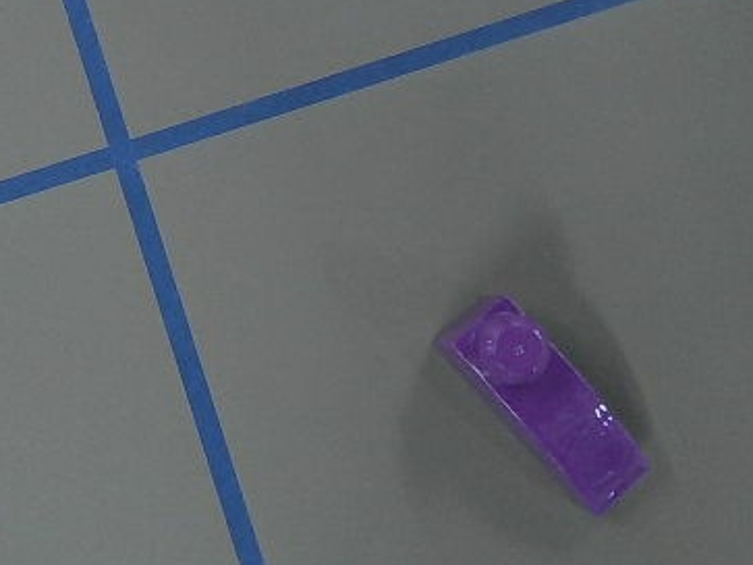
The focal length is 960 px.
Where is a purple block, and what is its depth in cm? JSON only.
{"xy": [496, 347], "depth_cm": 36.4}
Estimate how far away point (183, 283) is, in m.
0.420
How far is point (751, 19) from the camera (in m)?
0.435
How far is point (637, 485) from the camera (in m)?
0.413
